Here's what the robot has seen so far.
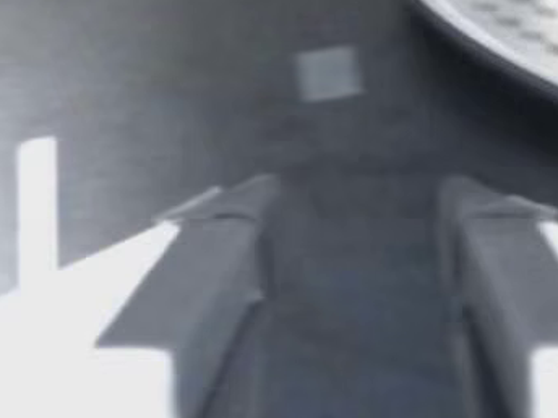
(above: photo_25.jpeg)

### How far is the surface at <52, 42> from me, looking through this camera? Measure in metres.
0.39 m

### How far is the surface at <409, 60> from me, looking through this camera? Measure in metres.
0.36 m

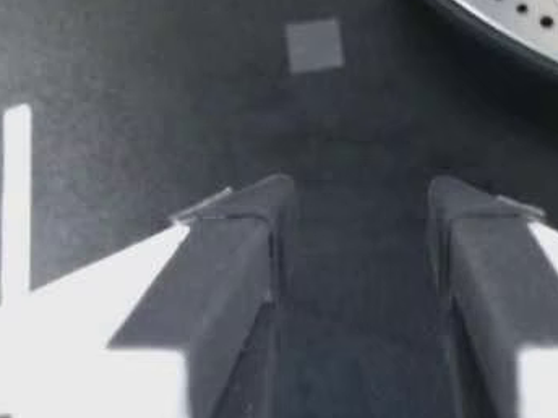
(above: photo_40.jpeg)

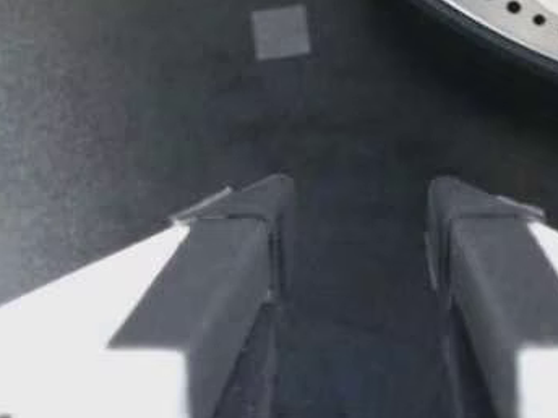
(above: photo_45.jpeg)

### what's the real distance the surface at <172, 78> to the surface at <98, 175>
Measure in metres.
0.04 m

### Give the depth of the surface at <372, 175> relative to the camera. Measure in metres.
0.35 m

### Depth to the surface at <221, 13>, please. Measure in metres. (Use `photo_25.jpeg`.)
0.38 m

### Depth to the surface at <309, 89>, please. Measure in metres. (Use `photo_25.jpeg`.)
0.37 m

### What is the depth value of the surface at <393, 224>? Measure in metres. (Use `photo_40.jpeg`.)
0.34 m

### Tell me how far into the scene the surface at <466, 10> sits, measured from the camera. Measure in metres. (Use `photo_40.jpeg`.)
0.33 m

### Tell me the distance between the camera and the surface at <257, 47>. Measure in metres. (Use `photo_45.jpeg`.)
0.36 m

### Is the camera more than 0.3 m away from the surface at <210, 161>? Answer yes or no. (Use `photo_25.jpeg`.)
yes

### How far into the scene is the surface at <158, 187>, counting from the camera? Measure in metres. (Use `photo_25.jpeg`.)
0.36 m

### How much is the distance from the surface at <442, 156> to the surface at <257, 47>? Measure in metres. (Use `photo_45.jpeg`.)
0.08 m

